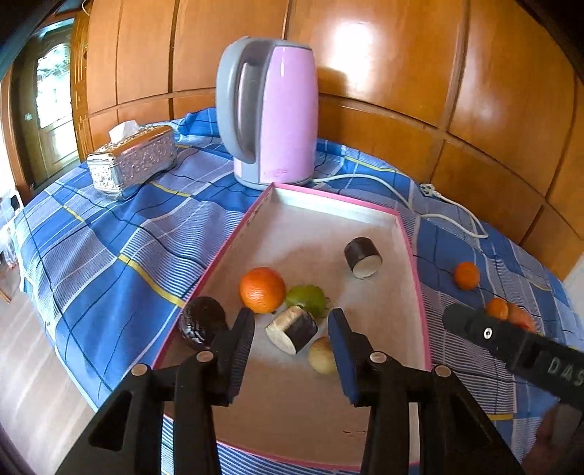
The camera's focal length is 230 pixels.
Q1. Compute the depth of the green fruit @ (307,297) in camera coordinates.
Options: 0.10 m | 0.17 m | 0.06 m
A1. 0.17 m

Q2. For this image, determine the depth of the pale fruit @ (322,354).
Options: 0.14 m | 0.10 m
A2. 0.14 m

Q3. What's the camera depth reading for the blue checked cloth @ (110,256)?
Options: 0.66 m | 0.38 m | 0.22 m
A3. 0.22 m

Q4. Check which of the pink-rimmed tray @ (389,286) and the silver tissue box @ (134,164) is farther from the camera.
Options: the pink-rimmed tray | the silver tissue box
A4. the silver tissue box

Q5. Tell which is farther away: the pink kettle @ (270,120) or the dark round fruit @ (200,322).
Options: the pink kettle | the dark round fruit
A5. the pink kettle

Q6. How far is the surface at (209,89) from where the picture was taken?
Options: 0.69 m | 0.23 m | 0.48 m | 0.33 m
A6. 0.48 m

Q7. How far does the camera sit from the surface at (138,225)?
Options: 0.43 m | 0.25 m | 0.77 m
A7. 0.25 m

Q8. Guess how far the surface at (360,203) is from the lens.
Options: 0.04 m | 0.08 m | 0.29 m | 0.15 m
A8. 0.29 m

